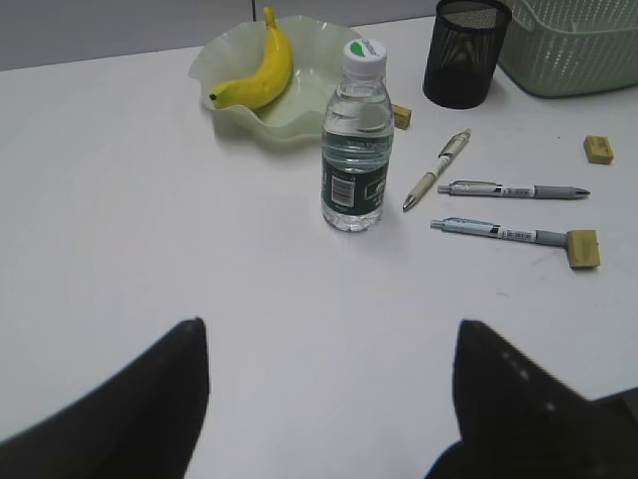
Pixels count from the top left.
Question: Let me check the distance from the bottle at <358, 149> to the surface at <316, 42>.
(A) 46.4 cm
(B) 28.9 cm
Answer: B

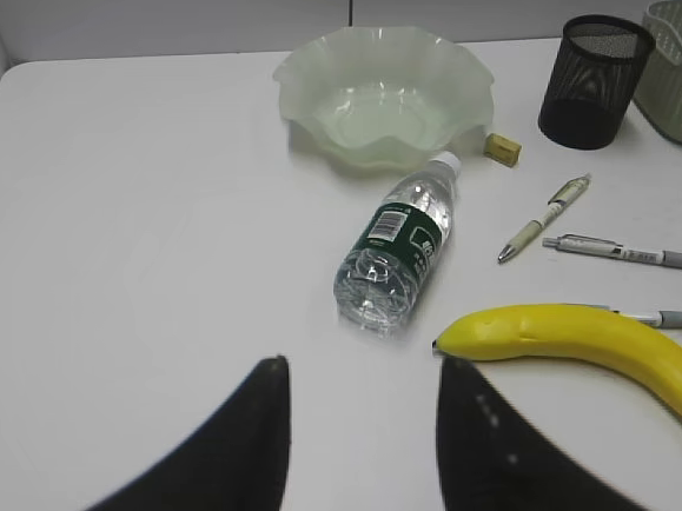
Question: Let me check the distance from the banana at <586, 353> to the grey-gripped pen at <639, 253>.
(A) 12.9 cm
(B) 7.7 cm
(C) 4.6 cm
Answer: A

